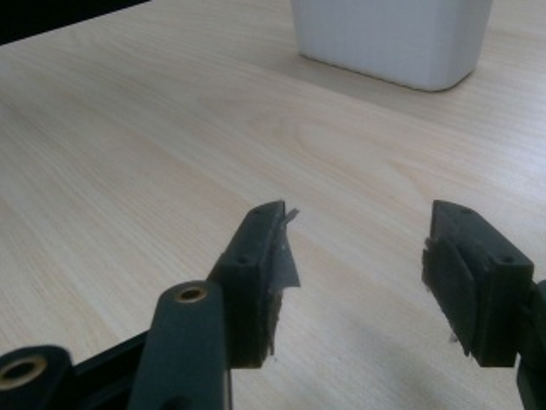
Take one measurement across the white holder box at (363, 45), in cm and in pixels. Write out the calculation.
True size ≈ 13.8 cm
Edges: (299, 45), (480, 45)
Size in pixels = 480 - 299 = 181 px
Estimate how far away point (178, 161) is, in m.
0.22
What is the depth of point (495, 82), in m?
0.27
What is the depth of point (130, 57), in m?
0.34
